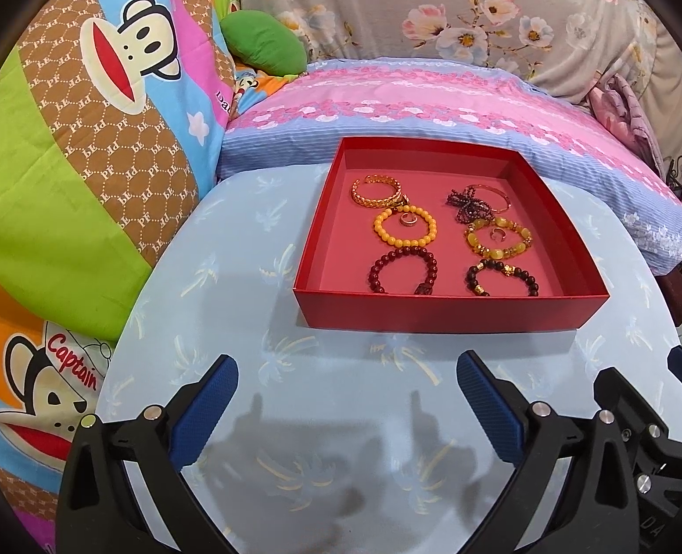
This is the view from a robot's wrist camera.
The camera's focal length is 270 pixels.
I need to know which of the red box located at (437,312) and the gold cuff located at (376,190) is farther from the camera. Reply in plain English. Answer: The gold cuff, I'd say.
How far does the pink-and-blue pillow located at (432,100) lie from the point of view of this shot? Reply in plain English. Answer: I'd say 46.1 centimetres.
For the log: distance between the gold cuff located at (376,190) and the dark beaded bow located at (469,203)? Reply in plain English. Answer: They're about 10.9 centimetres apart.
